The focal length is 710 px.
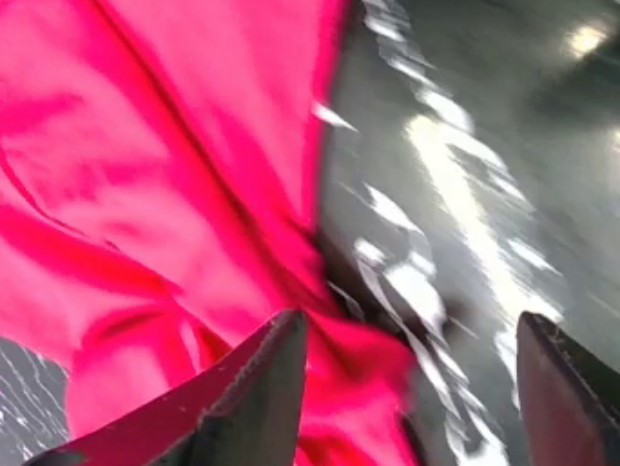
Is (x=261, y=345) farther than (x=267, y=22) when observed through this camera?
No

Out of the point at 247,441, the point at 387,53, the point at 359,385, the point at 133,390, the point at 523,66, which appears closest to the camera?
the point at 247,441

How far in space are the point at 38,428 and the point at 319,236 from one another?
0.368 metres

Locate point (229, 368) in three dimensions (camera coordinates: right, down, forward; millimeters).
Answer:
(-12, 22, 115)

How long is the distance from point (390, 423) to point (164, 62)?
0.464ft

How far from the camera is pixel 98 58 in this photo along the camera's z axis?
0.244 m

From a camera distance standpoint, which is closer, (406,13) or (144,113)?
(406,13)

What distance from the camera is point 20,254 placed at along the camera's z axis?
30.4cm

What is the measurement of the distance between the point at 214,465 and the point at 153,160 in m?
0.169

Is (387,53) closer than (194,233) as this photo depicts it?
Yes

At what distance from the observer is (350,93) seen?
0.660ft

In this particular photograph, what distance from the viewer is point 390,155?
203 mm

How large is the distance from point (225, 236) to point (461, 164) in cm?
8.7

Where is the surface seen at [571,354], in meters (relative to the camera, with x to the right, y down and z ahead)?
(0.044, 0.020, 0.114)

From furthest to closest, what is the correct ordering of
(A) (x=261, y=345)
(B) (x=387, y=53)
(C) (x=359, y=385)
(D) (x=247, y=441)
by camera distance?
1. (C) (x=359, y=385)
2. (B) (x=387, y=53)
3. (A) (x=261, y=345)
4. (D) (x=247, y=441)

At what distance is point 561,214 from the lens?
0.176 m

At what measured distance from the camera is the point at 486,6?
6.40 inches

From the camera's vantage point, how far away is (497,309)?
0.672 ft

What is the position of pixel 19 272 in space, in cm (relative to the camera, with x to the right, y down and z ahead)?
(-12.3, 1.7, 32.3)

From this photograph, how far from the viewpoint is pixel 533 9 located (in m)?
0.155

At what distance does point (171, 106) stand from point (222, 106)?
0.072 feet

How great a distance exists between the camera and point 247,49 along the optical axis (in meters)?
0.214
